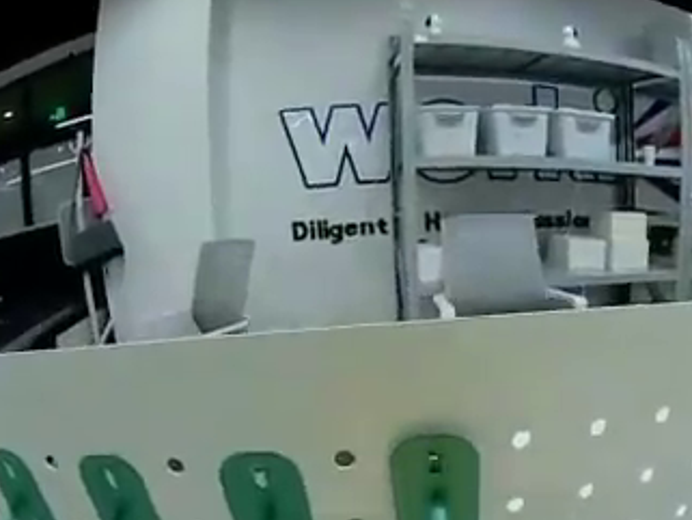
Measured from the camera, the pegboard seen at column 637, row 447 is 0.12 m away.
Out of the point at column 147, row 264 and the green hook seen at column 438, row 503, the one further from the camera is the point at column 147, row 264.
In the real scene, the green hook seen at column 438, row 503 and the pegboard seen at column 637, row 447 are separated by 0.07 m, point to point.
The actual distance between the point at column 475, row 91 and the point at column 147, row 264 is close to 2.03 m.
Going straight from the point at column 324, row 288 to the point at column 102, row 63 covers 1.88 m.
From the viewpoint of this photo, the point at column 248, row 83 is 2.42 m away.
